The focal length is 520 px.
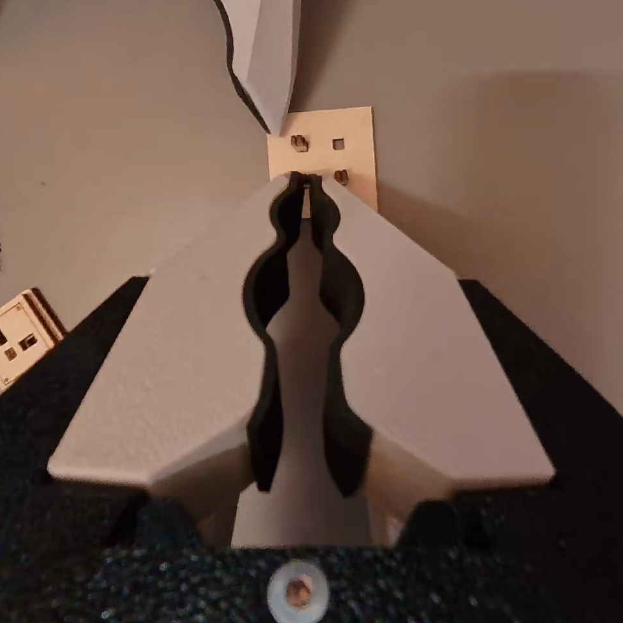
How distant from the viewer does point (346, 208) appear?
116 millimetres

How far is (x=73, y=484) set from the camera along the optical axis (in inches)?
2.64

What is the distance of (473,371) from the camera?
0.081 meters

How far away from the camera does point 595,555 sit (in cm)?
6.2

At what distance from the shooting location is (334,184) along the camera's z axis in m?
0.123

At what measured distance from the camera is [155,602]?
2.12 inches

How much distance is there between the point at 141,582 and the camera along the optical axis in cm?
5.5

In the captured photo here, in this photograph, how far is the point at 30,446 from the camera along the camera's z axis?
2.77 inches

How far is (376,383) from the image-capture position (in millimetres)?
79
